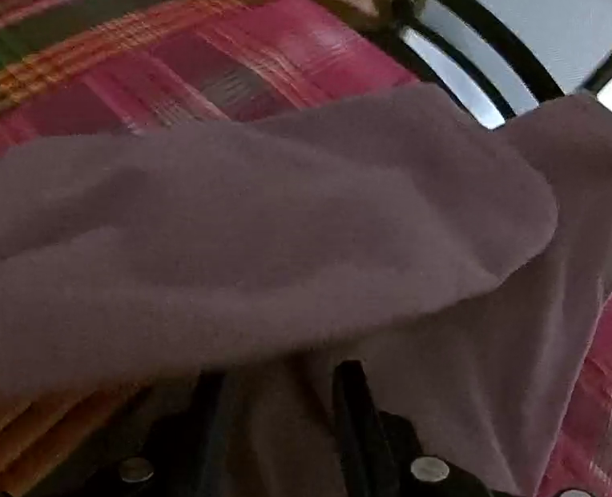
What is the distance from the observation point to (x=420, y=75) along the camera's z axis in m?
0.866

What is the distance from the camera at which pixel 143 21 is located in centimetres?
22.7

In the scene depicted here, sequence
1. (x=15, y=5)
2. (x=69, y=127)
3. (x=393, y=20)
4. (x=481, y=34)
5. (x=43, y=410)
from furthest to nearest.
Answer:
(x=393, y=20), (x=481, y=34), (x=15, y=5), (x=69, y=127), (x=43, y=410)

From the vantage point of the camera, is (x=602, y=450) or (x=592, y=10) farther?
(x=592, y=10)

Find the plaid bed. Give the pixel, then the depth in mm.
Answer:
(34,30), 200 mm

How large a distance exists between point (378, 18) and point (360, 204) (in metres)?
1.026

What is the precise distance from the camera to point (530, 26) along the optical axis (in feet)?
2.504

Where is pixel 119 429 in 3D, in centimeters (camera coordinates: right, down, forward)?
(-5.6, 5.5, 13.4)

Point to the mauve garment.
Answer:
(146, 262)

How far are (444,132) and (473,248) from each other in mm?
52

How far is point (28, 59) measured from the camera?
0.189 meters

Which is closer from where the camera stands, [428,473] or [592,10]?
[428,473]

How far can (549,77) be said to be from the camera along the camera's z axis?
73.0cm

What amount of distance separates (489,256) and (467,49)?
0.874 metres

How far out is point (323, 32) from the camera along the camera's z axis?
274mm

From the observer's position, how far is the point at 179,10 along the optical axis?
241mm

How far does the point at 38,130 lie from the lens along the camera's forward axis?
174mm

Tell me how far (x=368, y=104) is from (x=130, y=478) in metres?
0.158

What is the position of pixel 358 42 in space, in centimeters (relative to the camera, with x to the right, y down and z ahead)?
(3.3, -12.6, 28.2)
